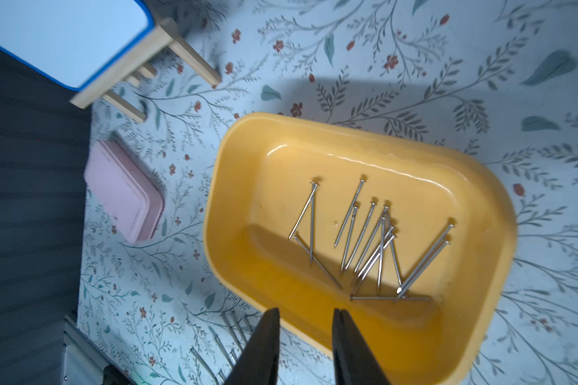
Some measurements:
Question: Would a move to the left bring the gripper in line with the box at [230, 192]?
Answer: yes

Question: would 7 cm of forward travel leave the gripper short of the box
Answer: yes

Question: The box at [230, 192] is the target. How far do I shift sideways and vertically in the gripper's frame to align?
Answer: left: 8.9 cm and down: 2.2 cm

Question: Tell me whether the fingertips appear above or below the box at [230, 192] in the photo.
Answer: below

